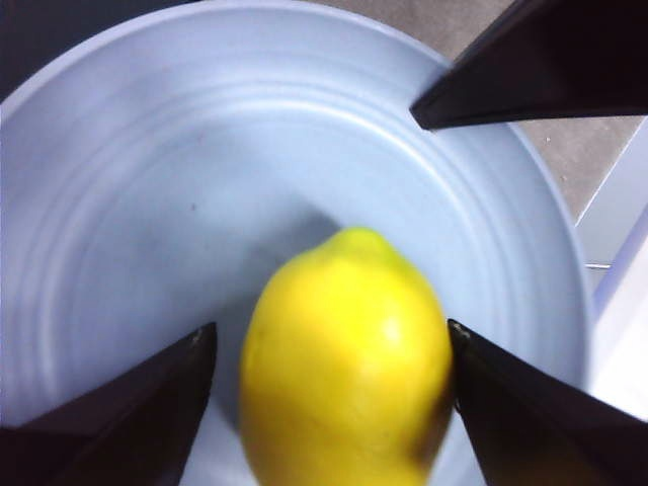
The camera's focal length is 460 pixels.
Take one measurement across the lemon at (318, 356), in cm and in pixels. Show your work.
Real size ~ 4.7 cm
Edge pixels: (242, 356), (451, 356)
Size in the image = 451 - 242 = 209 px
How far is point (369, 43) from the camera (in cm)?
14.2
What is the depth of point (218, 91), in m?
0.141
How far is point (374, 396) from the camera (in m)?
0.089
